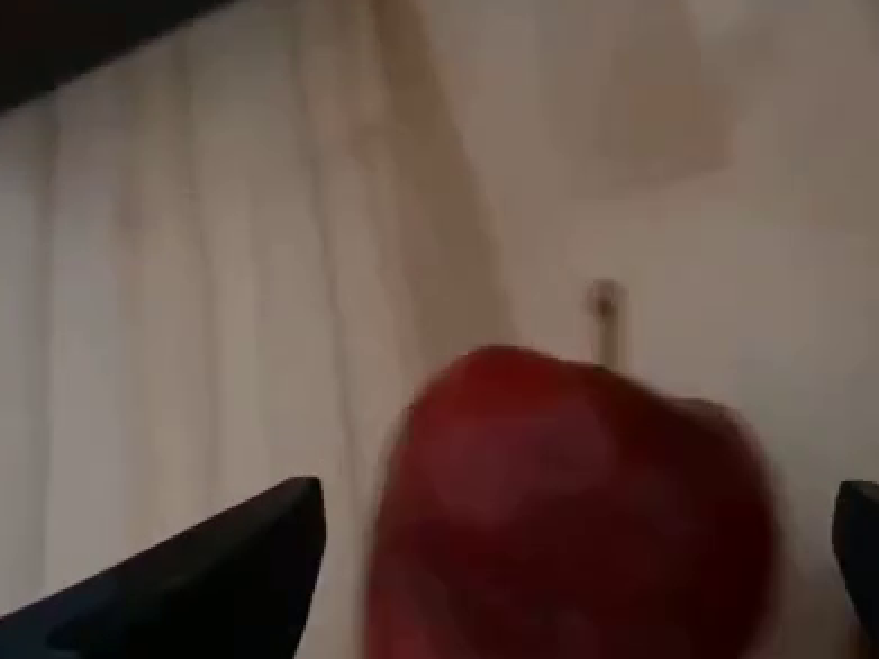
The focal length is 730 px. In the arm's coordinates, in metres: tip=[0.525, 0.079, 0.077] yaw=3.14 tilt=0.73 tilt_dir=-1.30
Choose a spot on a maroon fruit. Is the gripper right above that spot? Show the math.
Maroon fruit: at (567, 565)
Spot straight below the gripper: (594, 515)
Error right in the image ≈ -0.004 m
Error up in the image ≈ -0.007 m
Image right, in the arm's axes = (cos(yaw), sin(yaw)) = (cos(3.14), sin(3.14)) = (-1.000, 0.002)
Image up, in the arm's axes = (-sin(yaw), cos(yaw)) = (-0.002, -1.000)
Move = error right × image right + error up × image up = -0.004 × (-1.000, 0.002) + (-0.007) × (-0.002, -1.000) = (0.004, 0.007) m
Target = tip + move = (0.525, 0.079) + (0.004, 0.007) = (0.529, 0.086) m
Length of the move = √(0.004² + 0.007²) = 0.008 m
Lined up (within 0.02 m)? 0.008 < 0.02, so yes
